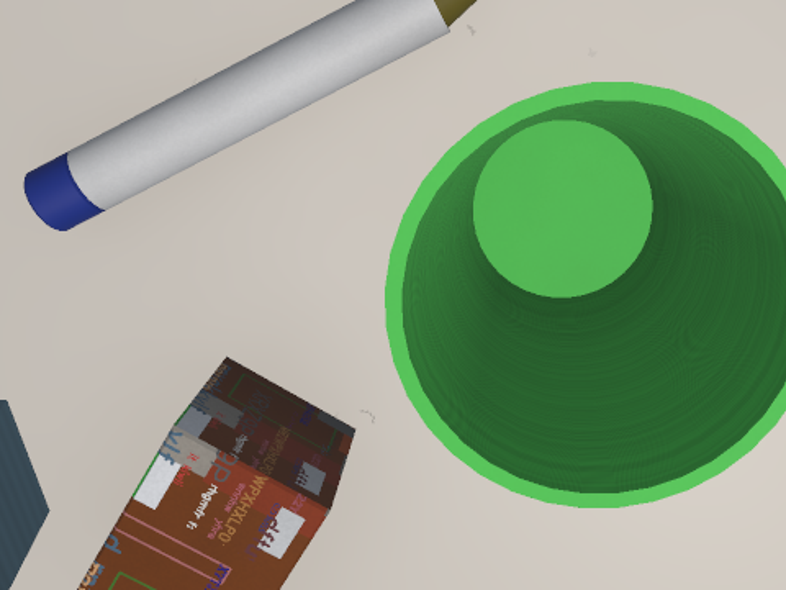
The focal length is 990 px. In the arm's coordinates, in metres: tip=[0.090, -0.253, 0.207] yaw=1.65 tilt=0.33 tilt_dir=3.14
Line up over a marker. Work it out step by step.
Marker: at (233, 105)
Where the gripper would land: (454, 219)
Gap right in the image ≈ -0.055 m
Gap up in the image ≈ 0.024 m
Image right, in the arm's axes = (cos(yaw), sin(yaw)) = (cos(1.65), sin(1.65)) = (-0.079, 0.997)
Image up, in the arm's axes = (-sin(yaw), cos(yaw)) = (-0.997, -0.079)
Move = gap right × image right + gap up × image up = -0.055 × (-0.079, 0.997) + 0.024 × (-0.997, -0.079) = (-0.020, -0.057) m
Goal = tip + move = (0.090, -0.253) + (-0.020, -0.057) = (0.070, -0.310) m
Distance to move = √((-0.020)² + (-0.057)²) = 0.060 m
Lined up already (within 0.02 m)? 0.060 ≥ 0.02, so no
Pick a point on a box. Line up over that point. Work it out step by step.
Box: at (228, 492)
Where the gripper would land: (454, 219)
Gap right in the image ≈ -0.055 m
Gap up in the image ≈ -0.063 m
Image right, in the arm's axes = (cos(yaw), sin(yaw)) = (cos(1.65), sin(1.65)) = (-0.079, 0.997)
Image up, in the arm's axes = (-sin(yaw), cos(yaw)) = (-0.997, -0.079)
Move = gap right × image right + gap up × image up = -0.055 × (-0.079, 0.997) + (-0.063) × (-0.997, -0.079) = (0.067, -0.050) m
Goal = tip + move = (0.090, -0.253) + (0.067, -0.050) = (0.157, -0.303) m
Distance to move = √(0.067² + (-0.050)²) = 0.084 m
Lined up already (within 0.02 m)? 0.084 ≥ 0.02, so no
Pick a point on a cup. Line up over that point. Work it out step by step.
Cup: at (605, 295)
Where the gripper would land: (454, 219)
Gap right in the image ≈ 0.039 m
Gap up in the image ≈ -0.028 m
Image right, in the arm's axes = (cos(yaw), sin(yaw)) = (cos(1.65), sin(1.65)) = (-0.079, 0.997)
Image up, in the arm's axes = (-sin(yaw), cos(yaw)) = (-0.997, -0.079)
Move = gap right × image right + gap up × image up = 0.039 × (-0.079, 0.997) + (-0.028) × (-0.997, -0.079) = (0.025, 0.041) m
Goal = tip + move = (0.090, -0.253) + (0.025, 0.041) = (0.115, -0.212) m
Distance to move = √(0.025² + 0.041²) = 0.048 m
Lined up already (within 0.02 m)? 0.048 ≥ 0.02, so no
